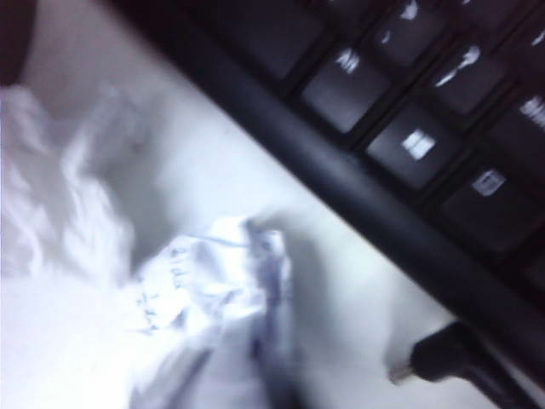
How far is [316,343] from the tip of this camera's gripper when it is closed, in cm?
3.4

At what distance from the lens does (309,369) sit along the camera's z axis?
120mm

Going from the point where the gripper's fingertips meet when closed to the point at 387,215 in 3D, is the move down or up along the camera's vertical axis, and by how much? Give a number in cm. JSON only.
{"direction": "up", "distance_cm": 3.4}

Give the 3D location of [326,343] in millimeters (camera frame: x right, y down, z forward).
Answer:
(15, 44, 121)

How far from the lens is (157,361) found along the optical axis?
0.122m

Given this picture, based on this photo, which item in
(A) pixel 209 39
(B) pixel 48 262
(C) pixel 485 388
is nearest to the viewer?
(C) pixel 485 388

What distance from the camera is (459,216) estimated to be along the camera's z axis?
3.94 inches

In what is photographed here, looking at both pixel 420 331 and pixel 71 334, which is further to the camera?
pixel 71 334

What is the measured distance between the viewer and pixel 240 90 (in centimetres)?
11.4

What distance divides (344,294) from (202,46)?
3.46 inches

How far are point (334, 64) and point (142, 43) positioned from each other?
7.7 cm

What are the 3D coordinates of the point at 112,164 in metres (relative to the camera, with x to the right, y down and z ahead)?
(-0.058, -0.014, 0.138)

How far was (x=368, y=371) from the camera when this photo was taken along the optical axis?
4.65 inches

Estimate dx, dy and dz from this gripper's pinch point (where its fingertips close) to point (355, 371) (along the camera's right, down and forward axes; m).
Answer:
(0.033, 0.014, 0.023)

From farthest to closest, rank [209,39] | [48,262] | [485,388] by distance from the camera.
1. [48,262]
2. [209,39]
3. [485,388]

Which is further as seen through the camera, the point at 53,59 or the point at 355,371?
the point at 53,59

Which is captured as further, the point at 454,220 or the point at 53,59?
the point at 53,59

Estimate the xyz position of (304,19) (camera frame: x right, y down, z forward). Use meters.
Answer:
(0.008, -0.052, 0.109)

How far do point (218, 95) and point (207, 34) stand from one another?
1.9 centimetres

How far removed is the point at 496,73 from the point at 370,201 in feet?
0.146

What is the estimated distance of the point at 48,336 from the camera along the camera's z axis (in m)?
0.146

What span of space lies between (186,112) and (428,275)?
0.095 metres

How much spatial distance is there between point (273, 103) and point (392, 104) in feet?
0.107

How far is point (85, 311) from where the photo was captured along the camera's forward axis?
0.483 ft

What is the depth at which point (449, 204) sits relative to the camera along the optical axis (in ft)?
0.330

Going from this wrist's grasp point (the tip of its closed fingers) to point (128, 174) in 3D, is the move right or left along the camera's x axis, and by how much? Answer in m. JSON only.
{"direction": "left", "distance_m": 0.044}

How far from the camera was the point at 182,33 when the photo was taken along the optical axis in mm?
120
